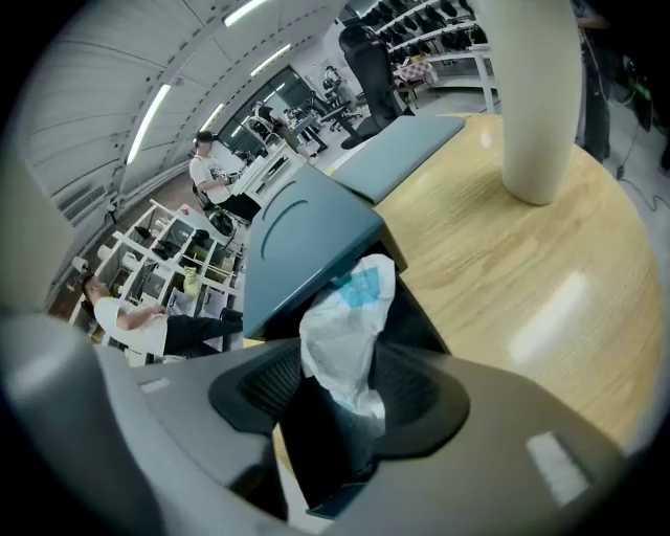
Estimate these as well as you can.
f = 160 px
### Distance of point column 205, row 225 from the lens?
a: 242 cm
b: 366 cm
a: 242 cm

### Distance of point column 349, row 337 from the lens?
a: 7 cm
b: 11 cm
a: 7 cm

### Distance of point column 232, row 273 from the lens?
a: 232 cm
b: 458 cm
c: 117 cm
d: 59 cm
a: 232 cm

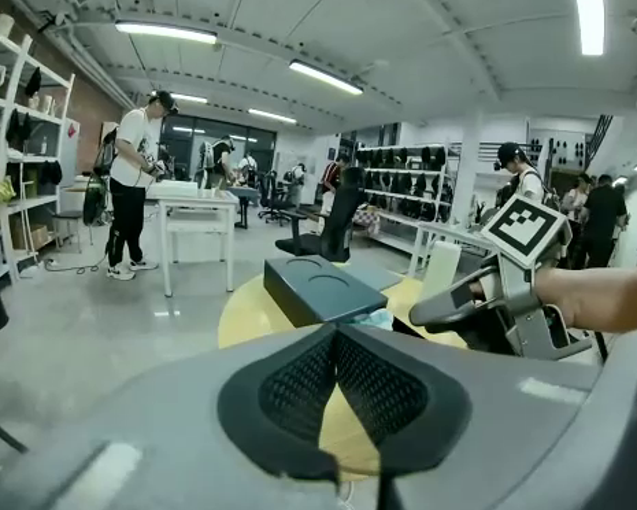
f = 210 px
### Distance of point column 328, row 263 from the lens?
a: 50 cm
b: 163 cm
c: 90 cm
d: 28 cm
a: 50 cm

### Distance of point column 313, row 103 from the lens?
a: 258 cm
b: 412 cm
b: 412 cm

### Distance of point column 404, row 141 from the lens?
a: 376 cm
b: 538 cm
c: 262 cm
b: 538 cm

